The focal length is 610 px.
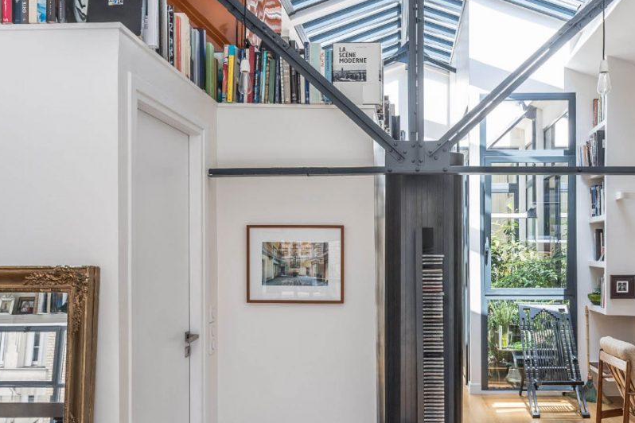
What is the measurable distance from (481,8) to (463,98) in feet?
3.42

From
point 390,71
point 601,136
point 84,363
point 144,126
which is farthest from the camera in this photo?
point 390,71

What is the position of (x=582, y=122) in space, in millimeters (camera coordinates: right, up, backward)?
(2685, 896, -5999)

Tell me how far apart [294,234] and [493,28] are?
376 centimetres

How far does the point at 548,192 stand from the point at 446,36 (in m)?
2.48

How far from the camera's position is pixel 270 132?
3359mm

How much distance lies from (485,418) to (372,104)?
3387 millimetres

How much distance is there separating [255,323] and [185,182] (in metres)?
0.83

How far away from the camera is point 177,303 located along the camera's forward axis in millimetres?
2879

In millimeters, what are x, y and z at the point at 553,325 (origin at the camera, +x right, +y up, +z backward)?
(2391, -1153, -5885)

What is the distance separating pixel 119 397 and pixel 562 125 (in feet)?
17.4

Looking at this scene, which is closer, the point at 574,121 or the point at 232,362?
the point at 232,362

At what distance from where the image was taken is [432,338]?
10.2 feet

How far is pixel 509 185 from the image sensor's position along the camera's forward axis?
6.19 metres

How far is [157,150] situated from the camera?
268cm

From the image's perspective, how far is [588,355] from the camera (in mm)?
5724

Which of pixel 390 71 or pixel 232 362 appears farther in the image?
pixel 390 71

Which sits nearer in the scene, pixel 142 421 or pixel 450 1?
pixel 142 421

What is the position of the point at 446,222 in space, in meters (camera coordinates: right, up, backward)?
(0.69, -0.06, -3.17)

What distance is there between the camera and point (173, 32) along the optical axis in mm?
2915

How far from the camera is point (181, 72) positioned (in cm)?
287

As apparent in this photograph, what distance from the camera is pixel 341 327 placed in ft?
10.6

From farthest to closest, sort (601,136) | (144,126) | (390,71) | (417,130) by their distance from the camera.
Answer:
(390,71), (601,136), (417,130), (144,126)
